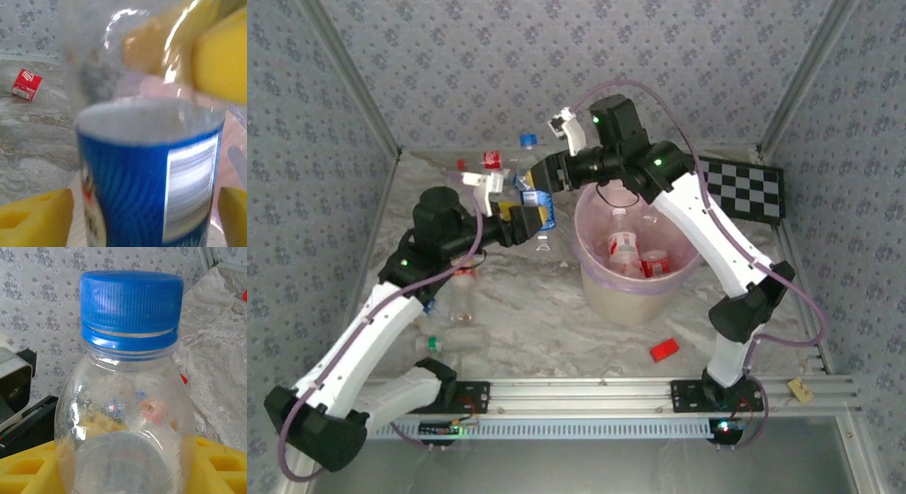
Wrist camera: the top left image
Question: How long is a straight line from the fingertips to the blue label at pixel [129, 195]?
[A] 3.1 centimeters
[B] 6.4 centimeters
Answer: [A] 3.1 centimeters

